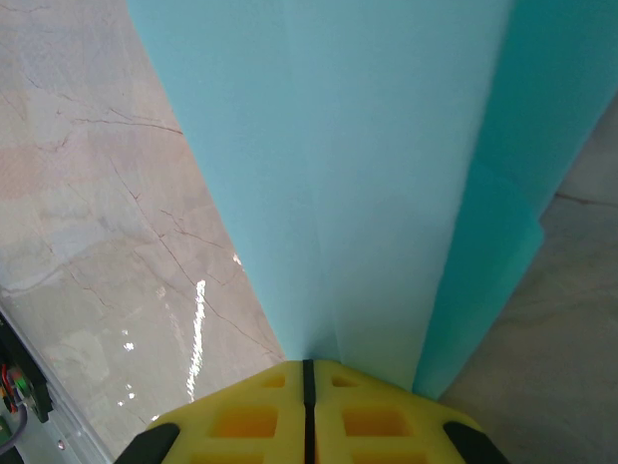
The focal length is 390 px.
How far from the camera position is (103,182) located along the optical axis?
0.13m

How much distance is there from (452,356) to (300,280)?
0.110 ft

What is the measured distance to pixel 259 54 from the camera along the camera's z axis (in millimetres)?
72

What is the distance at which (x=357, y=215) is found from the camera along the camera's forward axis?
0.07m

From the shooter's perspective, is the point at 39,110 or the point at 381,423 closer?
the point at 381,423

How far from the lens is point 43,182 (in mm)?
170

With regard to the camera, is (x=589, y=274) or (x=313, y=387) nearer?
(x=589, y=274)

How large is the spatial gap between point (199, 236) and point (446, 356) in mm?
68

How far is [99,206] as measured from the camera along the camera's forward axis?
140mm

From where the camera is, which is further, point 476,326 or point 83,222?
point 83,222

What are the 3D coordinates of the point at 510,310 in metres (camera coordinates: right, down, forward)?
(0.030, 0.012, 0.059)

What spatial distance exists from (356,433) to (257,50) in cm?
7.1

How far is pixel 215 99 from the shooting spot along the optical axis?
83 mm

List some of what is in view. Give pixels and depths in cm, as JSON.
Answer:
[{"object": "paper", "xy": [370, 173], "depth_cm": 6.5}]

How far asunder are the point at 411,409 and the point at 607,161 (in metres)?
0.05

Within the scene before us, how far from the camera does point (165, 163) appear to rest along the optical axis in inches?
4.10

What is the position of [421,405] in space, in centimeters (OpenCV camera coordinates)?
(1.9, 3.0, 6.7)

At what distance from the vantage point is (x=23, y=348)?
1.120 ft
